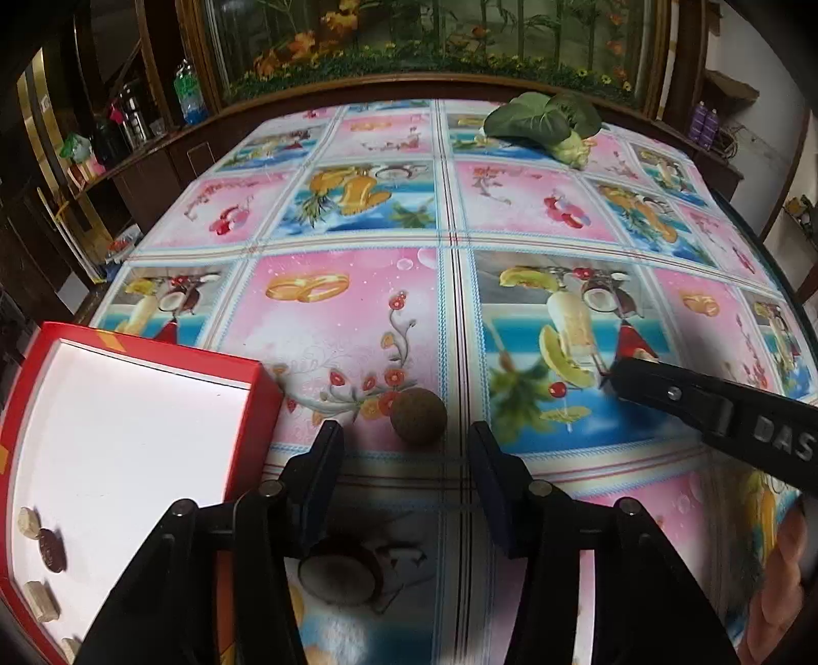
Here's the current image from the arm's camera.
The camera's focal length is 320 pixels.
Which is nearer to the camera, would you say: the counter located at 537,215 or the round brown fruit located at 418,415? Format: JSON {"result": "round brown fruit"}
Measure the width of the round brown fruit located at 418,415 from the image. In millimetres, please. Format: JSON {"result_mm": 22}
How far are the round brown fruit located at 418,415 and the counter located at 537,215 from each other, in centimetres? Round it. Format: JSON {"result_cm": 19}
